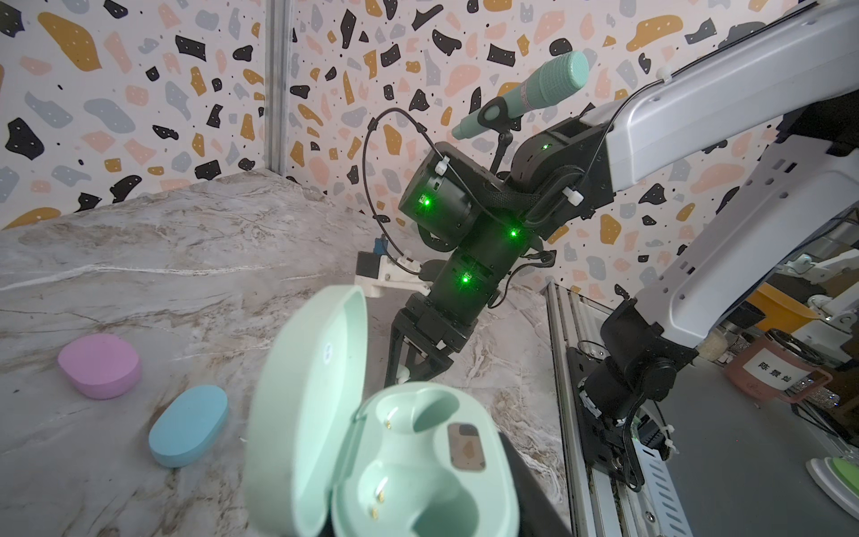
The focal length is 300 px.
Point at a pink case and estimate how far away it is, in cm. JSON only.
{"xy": [99, 360], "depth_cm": 25.5}
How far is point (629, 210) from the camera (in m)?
0.608
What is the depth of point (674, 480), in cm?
37.7
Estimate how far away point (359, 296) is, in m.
0.091
